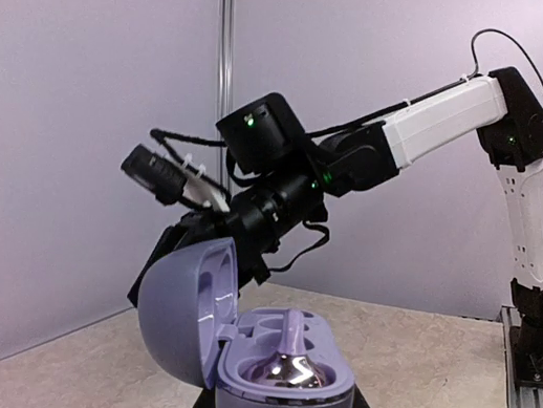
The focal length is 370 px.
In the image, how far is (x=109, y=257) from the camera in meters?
0.712

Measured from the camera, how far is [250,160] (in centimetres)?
34.6

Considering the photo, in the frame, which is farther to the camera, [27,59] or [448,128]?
[27,59]

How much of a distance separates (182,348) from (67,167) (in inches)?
26.23

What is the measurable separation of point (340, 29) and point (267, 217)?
66.1cm

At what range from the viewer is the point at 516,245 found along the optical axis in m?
0.461

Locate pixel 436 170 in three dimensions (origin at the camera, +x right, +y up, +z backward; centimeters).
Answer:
(35.6, 7.4, -74.4)

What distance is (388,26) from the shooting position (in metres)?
0.748

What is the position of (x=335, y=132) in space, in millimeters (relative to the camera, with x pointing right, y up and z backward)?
(69, 76, -389)

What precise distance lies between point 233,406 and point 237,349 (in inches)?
0.56

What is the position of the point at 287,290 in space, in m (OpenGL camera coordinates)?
(0.038, -0.201, -0.854)

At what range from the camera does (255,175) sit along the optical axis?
365mm

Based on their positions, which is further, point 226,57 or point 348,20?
point 226,57

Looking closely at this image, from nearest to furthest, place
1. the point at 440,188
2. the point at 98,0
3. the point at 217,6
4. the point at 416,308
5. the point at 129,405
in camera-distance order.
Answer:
the point at 129,405, the point at 98,0, the point at 440,188, the point at 416,308, the point at 217,6

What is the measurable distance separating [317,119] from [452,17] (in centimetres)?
40.2

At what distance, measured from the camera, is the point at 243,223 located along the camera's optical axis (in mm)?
315

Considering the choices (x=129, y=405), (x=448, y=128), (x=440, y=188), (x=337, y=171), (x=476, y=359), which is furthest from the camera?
(x=440, y=188)

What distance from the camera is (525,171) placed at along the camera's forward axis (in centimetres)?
39.5

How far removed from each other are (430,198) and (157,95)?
2.121 ft

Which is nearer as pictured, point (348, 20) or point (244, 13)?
point (348, 20)

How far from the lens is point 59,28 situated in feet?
1.804

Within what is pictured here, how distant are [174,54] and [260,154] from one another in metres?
0.608

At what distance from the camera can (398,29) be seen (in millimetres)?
737
